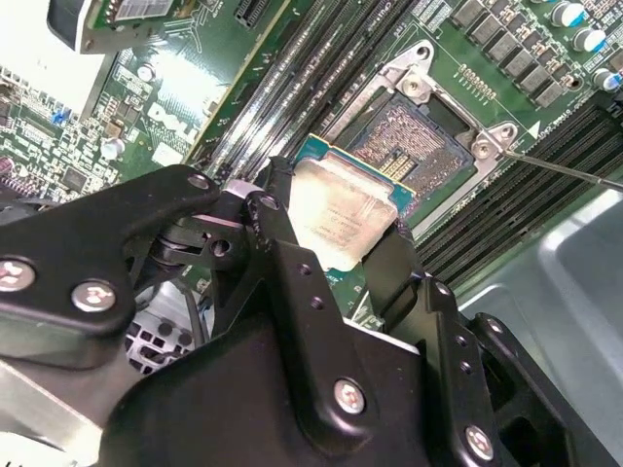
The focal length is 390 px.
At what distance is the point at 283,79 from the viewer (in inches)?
6.79

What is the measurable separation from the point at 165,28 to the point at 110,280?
0.144 m

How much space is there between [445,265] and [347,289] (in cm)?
6.0

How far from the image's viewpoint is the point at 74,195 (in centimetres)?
21.6

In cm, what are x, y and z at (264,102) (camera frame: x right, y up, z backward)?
(-2.1, 6.0, -17.8)

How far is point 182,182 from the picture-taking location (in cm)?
9.9

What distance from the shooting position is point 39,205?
220 millimetres

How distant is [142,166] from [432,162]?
0.150 meters

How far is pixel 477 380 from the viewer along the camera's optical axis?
0.272 ft

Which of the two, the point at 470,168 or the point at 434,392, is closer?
the point at 434,392

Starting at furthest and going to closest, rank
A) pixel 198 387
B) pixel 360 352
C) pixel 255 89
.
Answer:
pixel 255 89 > pixel 360 352 > pixel 198 387

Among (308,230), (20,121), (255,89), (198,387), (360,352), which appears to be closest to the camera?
(198,387)

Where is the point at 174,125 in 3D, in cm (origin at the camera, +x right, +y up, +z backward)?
(-6.7, 5.3, -19.0)

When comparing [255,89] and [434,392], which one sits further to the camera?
[255,89]

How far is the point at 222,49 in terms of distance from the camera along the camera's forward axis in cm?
17.0

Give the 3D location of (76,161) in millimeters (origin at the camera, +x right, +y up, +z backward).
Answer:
(-125, 37, -205)

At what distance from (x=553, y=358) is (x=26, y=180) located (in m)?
0.284

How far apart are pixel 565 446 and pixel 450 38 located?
0.494 ft

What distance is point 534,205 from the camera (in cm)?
19.9

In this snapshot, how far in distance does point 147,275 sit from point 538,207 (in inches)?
7.60

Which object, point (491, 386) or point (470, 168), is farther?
point (470, 168)

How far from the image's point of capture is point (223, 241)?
106mm

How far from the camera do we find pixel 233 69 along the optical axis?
0.174 m
